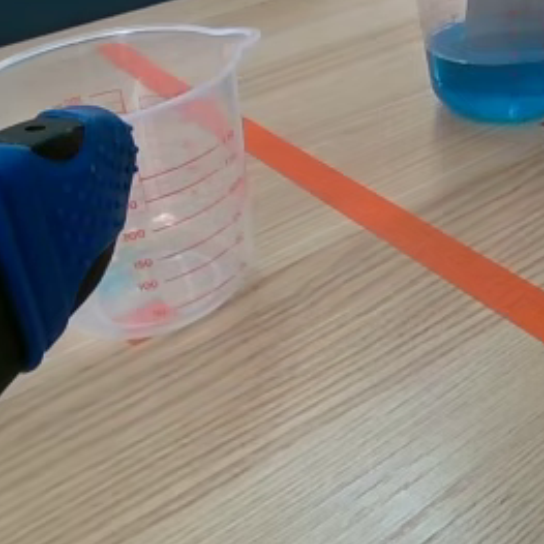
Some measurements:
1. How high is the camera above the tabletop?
17.4 cm
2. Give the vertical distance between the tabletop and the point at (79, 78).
7.4 cm
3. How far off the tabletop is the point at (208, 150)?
6.6 cm
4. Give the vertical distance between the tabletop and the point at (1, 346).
12.0 cm
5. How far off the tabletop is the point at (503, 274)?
0.0 cm
